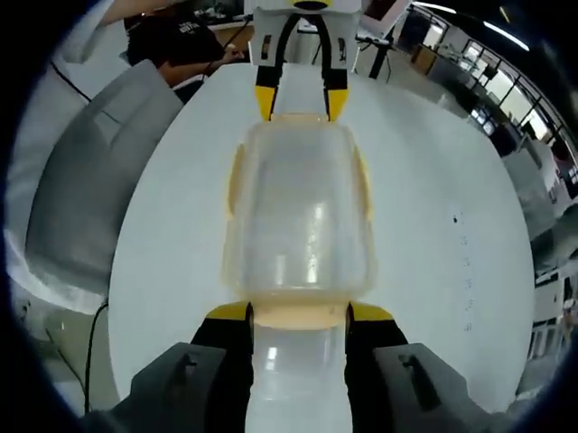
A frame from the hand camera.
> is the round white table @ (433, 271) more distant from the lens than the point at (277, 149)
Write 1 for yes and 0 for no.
1
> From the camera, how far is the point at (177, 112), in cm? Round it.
Approx. 33 cm
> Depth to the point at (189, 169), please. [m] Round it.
Approx. 0.26 m
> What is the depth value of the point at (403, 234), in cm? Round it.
Approx. 25 cm
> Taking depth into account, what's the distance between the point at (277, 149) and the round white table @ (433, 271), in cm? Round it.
Approx. 28 cm
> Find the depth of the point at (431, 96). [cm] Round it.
Approx. 224 cm
